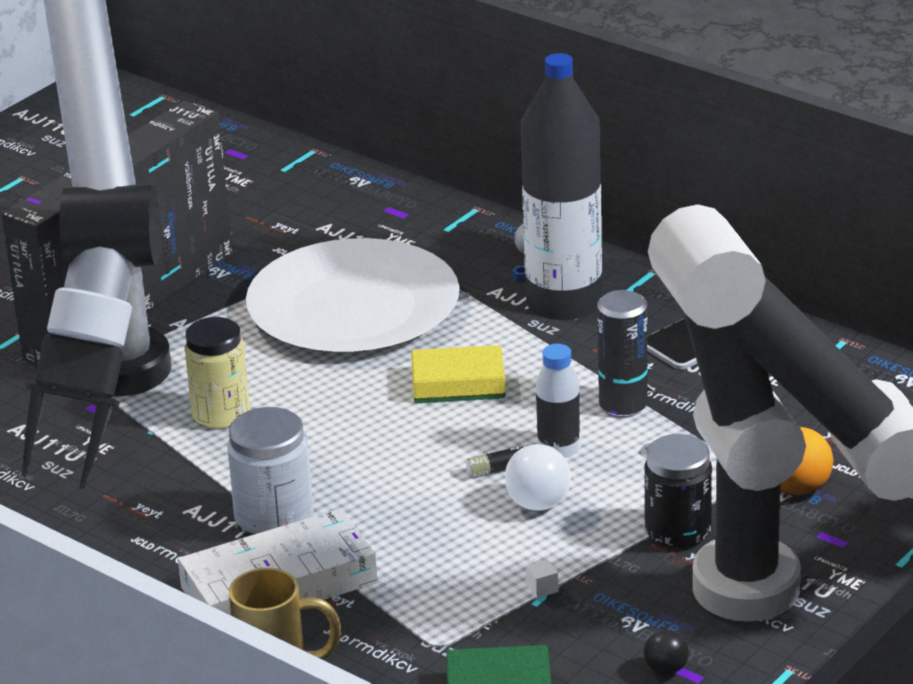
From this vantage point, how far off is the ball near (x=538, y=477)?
2.91 m

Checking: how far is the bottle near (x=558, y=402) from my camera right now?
2.99 m

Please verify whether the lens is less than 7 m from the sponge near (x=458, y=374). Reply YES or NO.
YES

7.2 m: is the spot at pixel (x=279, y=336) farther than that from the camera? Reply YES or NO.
NO

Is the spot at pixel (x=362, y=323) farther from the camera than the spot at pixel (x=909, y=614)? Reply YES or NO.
YES

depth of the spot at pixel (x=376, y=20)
3.53 m

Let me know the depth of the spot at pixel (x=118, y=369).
2.72 m

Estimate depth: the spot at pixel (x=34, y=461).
3.07 m

